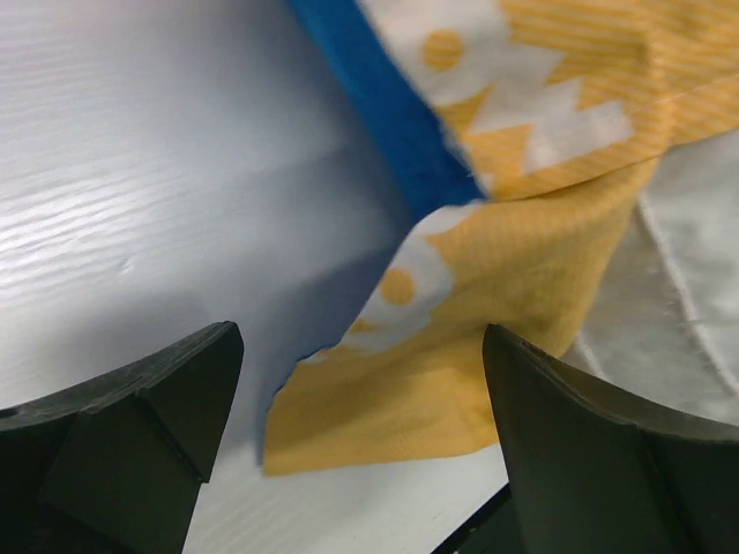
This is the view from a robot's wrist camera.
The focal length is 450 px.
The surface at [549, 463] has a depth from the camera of 93 mm.
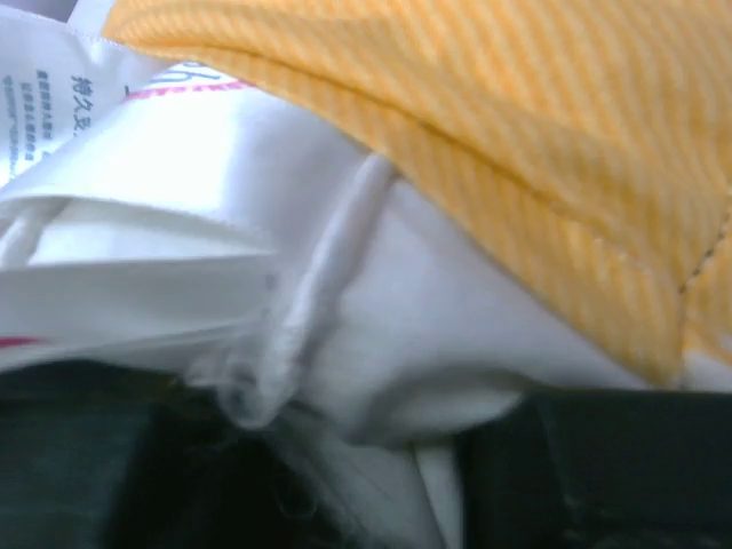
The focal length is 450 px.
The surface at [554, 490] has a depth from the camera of 34 mm.
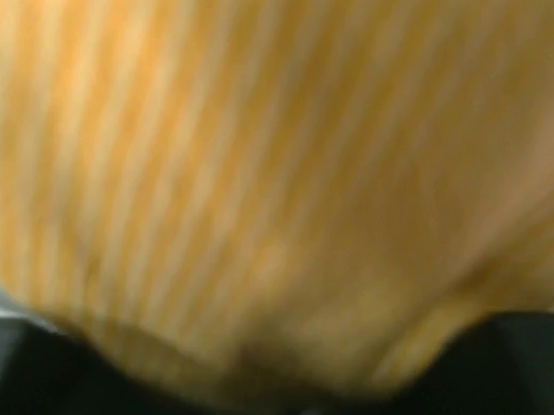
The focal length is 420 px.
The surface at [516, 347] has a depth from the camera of 33 mm.
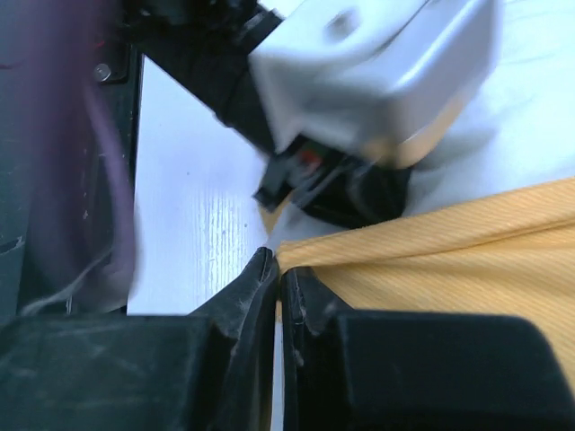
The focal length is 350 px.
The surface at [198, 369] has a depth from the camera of 31 mm.
